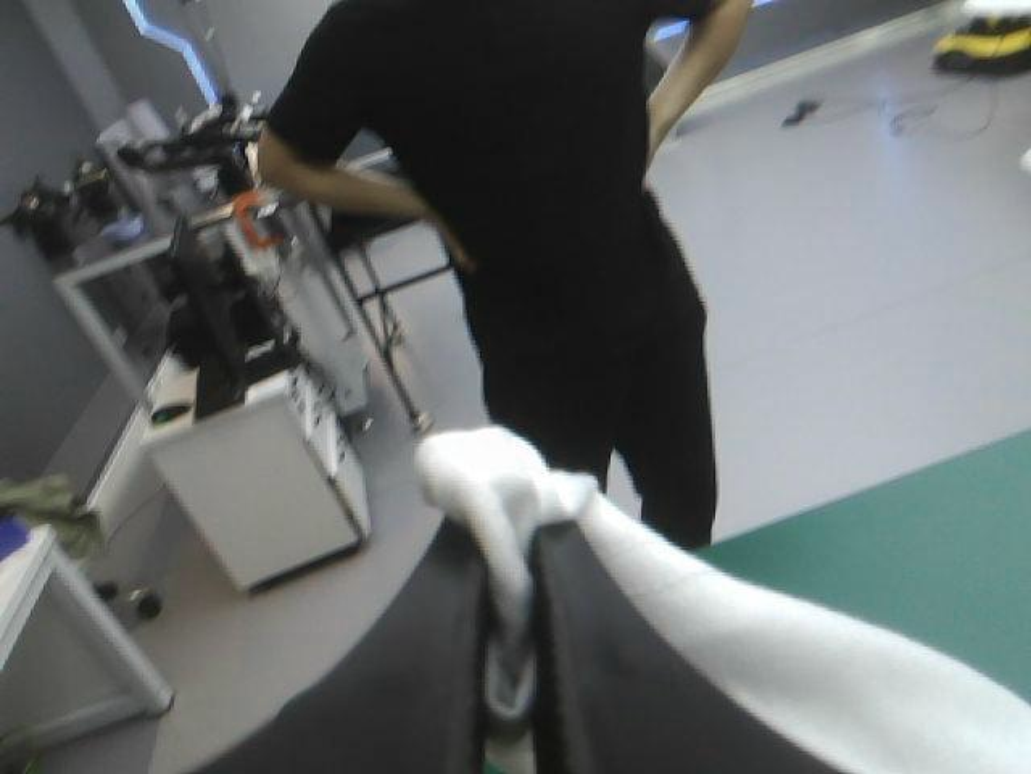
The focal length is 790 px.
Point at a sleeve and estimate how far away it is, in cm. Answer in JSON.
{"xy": [316, 116], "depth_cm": 97.3}
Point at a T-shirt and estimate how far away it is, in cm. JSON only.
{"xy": [506, 105], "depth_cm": 92.1}
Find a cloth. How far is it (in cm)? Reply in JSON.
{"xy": [807, 681], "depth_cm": 11.7}
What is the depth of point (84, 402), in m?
3.789
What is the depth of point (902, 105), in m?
4.277
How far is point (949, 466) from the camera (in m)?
0.812
